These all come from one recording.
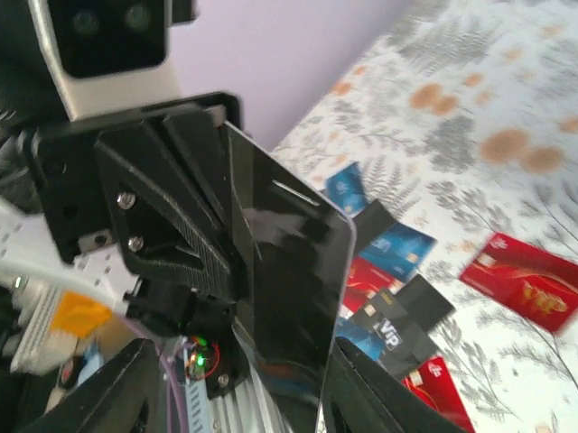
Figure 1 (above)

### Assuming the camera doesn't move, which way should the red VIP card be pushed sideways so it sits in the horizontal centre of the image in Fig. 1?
left

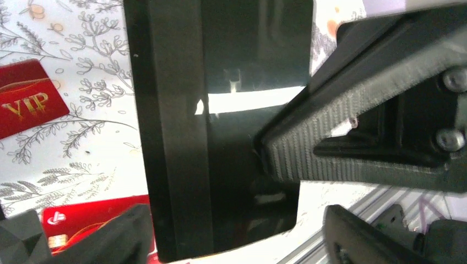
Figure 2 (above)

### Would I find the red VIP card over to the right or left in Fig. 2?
left

